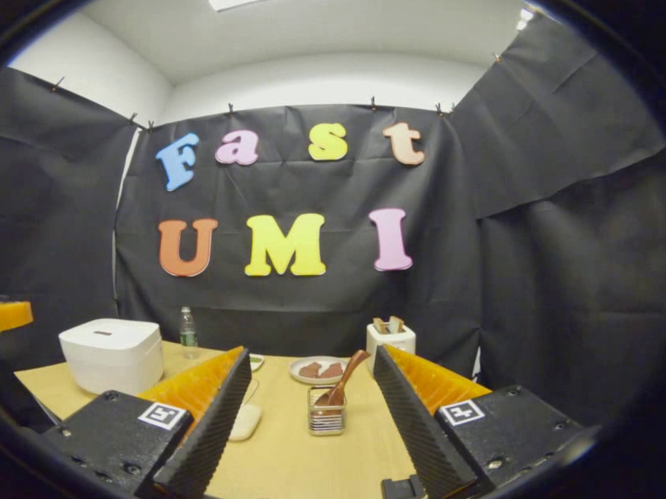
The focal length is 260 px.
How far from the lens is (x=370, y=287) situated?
1.06 metres

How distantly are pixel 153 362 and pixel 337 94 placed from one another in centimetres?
201.0

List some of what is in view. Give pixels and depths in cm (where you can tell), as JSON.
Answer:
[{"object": "wire chopstick holder", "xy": [325, 417]}, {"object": "cooker", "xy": [112, 352], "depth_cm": 34.8}, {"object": "computer mouse", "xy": [246, 420], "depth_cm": 40.6}]

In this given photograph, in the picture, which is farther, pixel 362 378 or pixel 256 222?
pixel 256 222

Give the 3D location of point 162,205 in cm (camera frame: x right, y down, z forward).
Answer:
(-84.7, -25.5, 105.8)

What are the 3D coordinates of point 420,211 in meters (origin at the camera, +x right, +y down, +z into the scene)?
(0.399, -0.191, 1.098)

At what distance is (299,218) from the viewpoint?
1136 mm

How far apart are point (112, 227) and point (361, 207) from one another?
1.23m

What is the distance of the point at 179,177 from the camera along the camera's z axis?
3.616 feet

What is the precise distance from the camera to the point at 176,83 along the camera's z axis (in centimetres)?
168.8

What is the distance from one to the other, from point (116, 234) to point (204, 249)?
52.7 centimetres

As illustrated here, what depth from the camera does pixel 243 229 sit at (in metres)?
1.10

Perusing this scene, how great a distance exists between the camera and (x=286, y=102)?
4.199 feet

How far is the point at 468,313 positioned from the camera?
1.02 meters

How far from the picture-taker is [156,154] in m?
1.09

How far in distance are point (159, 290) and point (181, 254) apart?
8.87 inches

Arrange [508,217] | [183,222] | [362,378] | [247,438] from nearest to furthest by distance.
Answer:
1. [247,438]
2. [362,378]
3. [508,217]
4. [183,222]

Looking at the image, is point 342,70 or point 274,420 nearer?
point 274,420
